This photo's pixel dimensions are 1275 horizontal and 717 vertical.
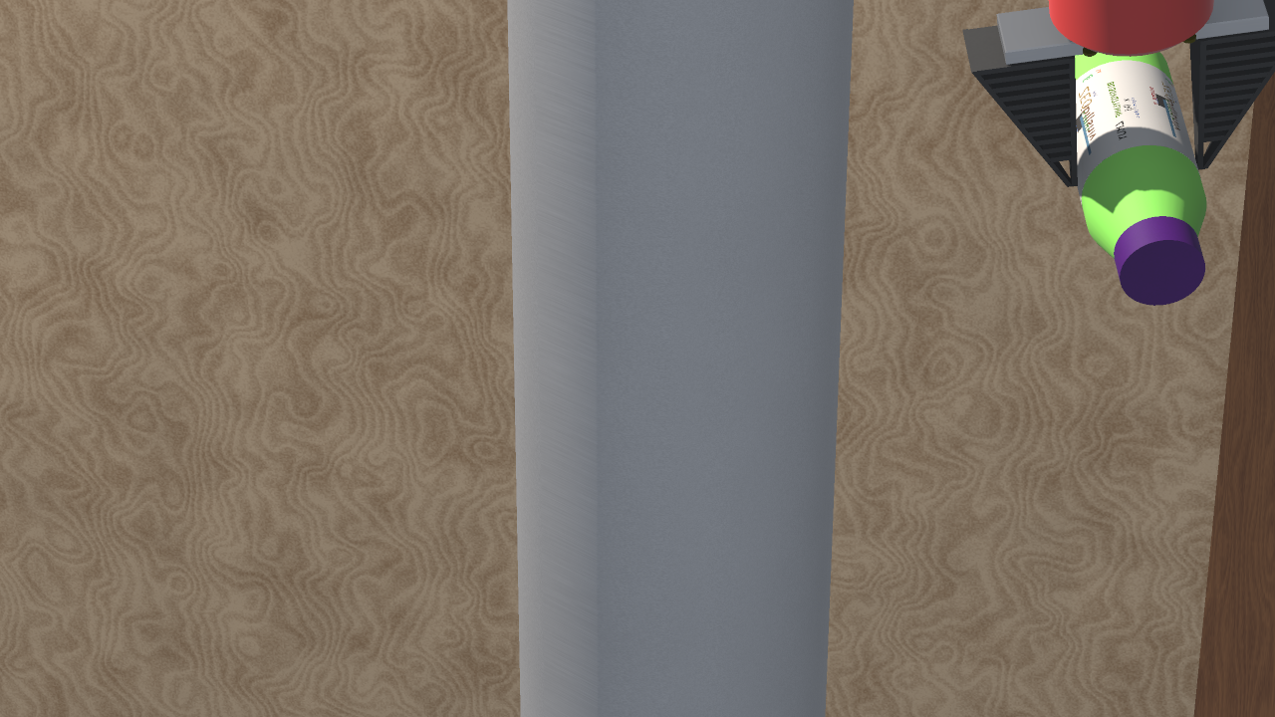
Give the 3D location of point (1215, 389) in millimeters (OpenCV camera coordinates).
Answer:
(239, 13, 1277)

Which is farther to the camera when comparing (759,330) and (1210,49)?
(1210,49)

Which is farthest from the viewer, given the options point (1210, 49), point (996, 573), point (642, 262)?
point (996, 573)

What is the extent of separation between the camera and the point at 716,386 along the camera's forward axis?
0.665 m

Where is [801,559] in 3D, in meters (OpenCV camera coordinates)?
(0.037, 0.045, 0.699)

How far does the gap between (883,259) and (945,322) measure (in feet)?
0.126

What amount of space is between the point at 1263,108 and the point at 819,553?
3242 millimetres

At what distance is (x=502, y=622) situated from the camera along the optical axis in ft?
4.638

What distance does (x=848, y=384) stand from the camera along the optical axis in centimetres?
131.1

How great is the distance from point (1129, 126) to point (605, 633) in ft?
1.547

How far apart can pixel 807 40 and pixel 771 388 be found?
8.0 cm

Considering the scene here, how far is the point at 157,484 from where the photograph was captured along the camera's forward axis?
141.1cm

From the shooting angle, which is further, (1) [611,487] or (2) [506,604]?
(2) [506,604]

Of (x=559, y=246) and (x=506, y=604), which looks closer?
(x=559, y=246)

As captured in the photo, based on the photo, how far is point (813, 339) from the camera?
0.674 meters

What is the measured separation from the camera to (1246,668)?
2877 millimetres

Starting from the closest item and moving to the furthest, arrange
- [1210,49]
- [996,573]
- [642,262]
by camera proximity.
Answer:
[642,262], [1210,49], [996,573]

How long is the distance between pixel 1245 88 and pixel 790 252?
472 millimetres

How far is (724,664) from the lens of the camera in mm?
701

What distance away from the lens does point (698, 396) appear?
66.6cm

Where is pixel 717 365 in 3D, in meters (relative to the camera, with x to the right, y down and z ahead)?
(0.017, 0.002, 0.663)

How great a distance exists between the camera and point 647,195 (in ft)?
2.109

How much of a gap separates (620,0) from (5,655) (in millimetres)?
935
